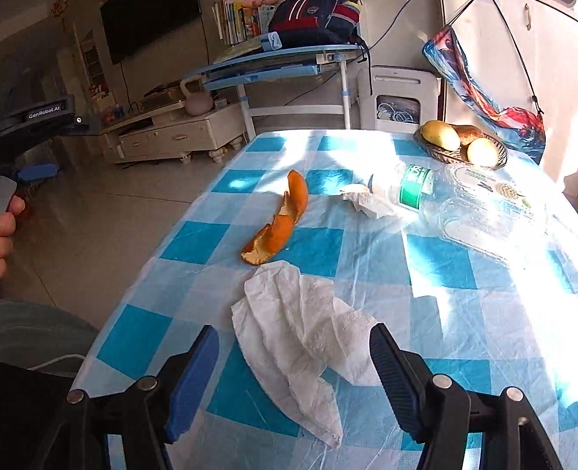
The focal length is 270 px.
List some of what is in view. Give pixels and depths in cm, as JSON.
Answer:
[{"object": "paper towel", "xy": [294, 341], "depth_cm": 14.6}, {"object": "plastic bottle", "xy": [433, 192], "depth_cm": 18.8}, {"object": "orange peel", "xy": [278, 221], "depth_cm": 21.4}, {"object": "crumpled tissue", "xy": [366, 201], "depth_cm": 22.7}, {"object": "fruit basket", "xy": [461, 146], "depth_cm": 32.5}, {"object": "table", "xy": [446, 301], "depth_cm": 15.5}]

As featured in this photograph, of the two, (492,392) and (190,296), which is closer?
(492,392)

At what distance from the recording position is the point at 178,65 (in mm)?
1563

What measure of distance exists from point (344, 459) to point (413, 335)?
85 mm

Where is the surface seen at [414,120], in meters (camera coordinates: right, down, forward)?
(0.545, -0.519, 1.013)

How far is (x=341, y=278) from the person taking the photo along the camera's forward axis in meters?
0.19

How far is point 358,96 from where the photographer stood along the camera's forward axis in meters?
1.05

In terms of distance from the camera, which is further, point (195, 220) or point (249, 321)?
point (195, 220)

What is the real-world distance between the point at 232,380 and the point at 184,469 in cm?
6.4

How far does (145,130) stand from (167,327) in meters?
1.89

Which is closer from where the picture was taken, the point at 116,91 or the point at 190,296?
the point at 190,296

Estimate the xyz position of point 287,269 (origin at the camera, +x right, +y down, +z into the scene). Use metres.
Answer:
(-0.001, 0.023, 0.182)

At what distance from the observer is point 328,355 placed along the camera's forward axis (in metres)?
0.14

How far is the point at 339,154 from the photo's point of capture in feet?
1.13

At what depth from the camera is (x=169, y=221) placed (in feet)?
3.67

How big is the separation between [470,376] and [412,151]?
30.2 cm

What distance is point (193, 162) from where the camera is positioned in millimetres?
1626

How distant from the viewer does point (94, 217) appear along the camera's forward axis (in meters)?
1.39
